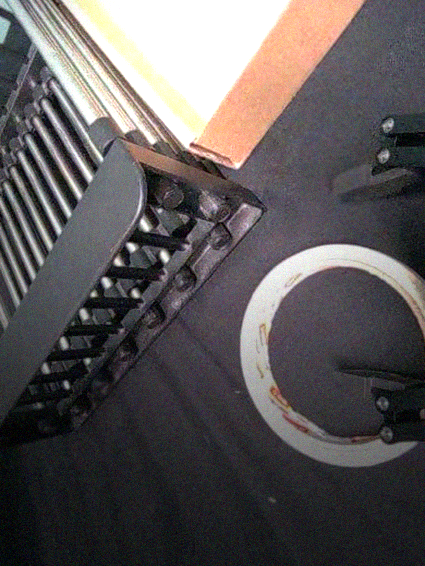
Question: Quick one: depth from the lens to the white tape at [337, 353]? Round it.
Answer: Around 19 centimeters.

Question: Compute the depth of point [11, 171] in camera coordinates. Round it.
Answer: Around 36 centimeters.

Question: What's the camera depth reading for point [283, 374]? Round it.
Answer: Around 21 centimeters.

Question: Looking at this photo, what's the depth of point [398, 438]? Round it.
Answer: Around 15 centimeters.

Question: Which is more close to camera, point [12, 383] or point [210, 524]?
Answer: Point [12, 383].

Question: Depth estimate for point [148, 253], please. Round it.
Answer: Around 25 centimeters.

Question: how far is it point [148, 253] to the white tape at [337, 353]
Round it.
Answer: Around 12 centimeters.

